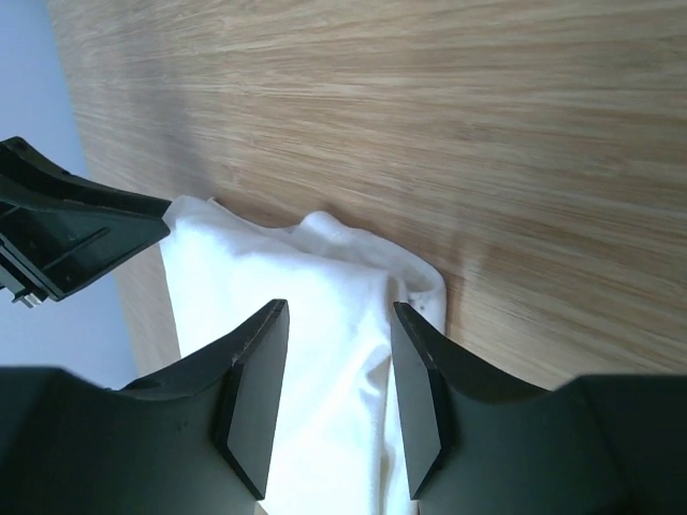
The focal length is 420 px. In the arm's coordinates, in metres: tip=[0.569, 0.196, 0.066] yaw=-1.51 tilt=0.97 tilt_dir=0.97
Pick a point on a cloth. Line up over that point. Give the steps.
Cloth: at (339, 276)
Where the gripper would land: (372, 294)
Offset right in the picture ≈ -0.018 m
Offset up in the picture ≈ 0.003 m
Picture right, in the arm's axes = (cos(yaw), sin(yaw)) = (cos(-1.51), sin(-1.51)) = (0.061, -0.998)
Picture up, in the arm's axes = (-sin(yaw), cos(yaw)) = (0.998, 0.061)
Move = offset right × picture right + offset up × picture up = -0.018 × (0.061, -0.998) + 0.003 × (0.998, 0.061) = (0.002, 0.018) m
Goal = tip + move = (0.569, 0.196) + (0.002, 0.018) = (0.571, 0.214) m
Distance to move = √(0.002² + 0.018²) = 0.018 m
Already lined up (within 0.02 m)? 0.018 < 0.02, so yes
